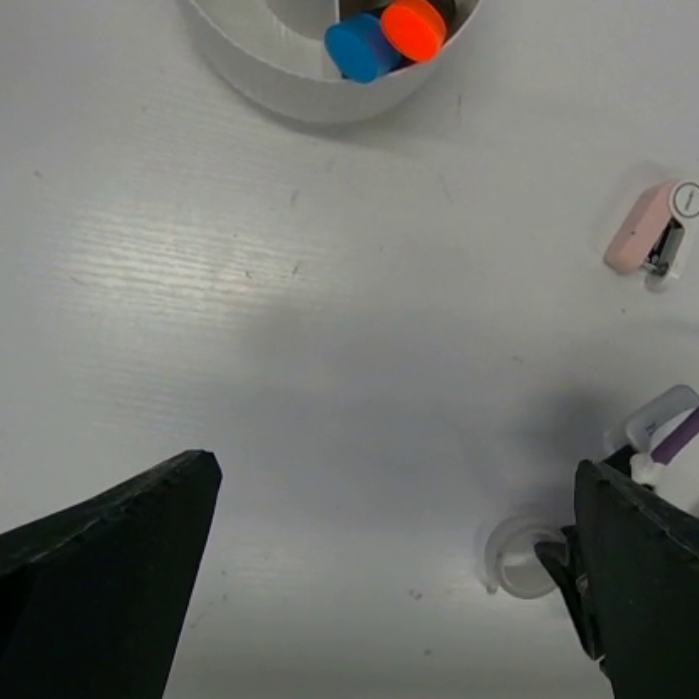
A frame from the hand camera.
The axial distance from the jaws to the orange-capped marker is 0.20 m.
